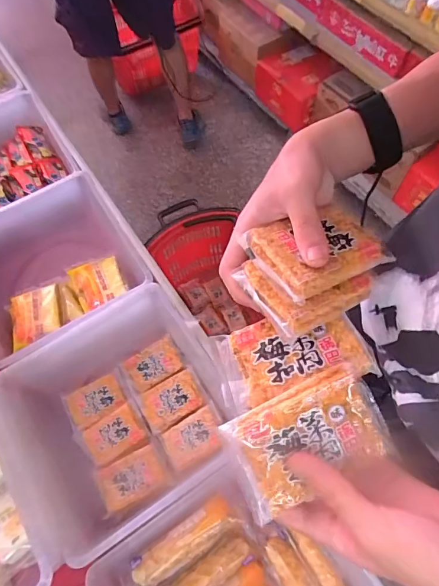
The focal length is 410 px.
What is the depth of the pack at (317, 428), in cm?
28.7
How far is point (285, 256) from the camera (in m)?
0.317
